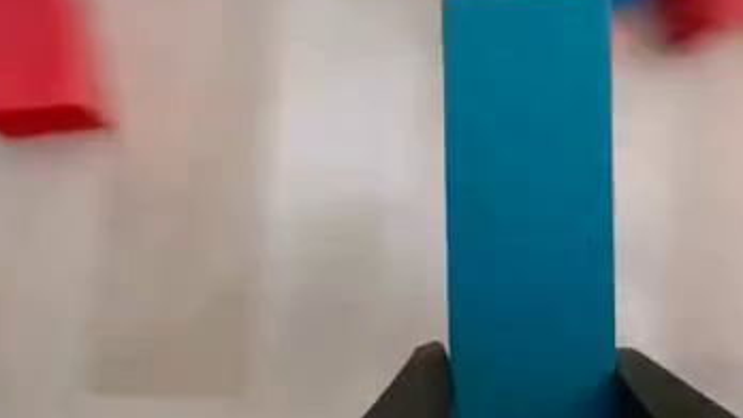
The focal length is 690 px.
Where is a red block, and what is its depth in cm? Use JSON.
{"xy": [13, 24], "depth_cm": 17.9}
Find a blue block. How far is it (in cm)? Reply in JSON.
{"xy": [526, 41], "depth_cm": 9.4}
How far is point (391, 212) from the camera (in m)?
0.231
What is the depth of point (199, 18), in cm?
21.9
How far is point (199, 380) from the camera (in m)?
0.216
